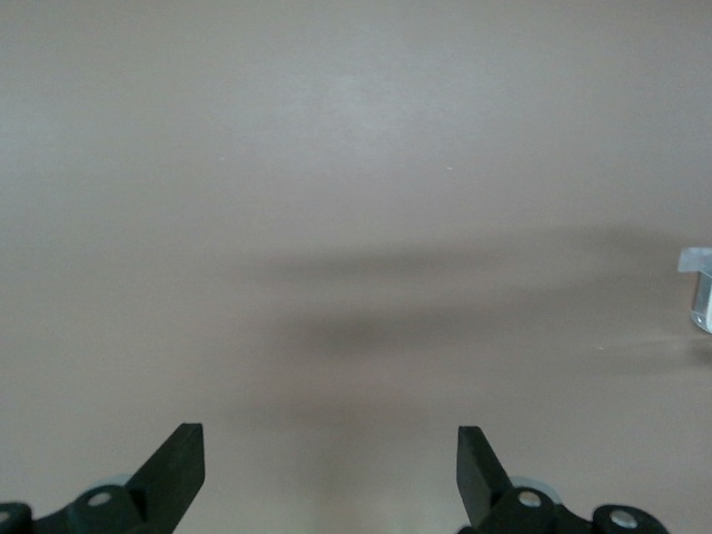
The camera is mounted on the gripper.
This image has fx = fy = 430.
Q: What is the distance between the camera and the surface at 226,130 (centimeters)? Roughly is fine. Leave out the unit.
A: 51
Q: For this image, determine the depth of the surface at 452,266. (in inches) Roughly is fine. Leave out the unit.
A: 21
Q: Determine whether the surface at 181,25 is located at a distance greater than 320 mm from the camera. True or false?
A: true
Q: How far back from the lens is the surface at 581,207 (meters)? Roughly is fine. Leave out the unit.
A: 0.52
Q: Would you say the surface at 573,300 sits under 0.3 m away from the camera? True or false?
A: false
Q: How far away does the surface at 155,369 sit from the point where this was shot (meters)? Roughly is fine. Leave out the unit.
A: 0.59
